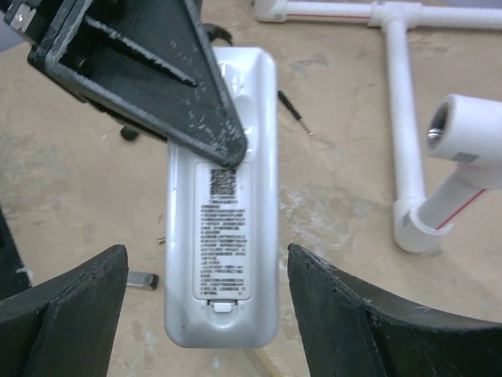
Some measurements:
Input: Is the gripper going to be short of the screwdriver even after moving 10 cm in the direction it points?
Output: Yes.
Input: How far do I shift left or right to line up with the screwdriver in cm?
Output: Maybe 11.0 cm right.
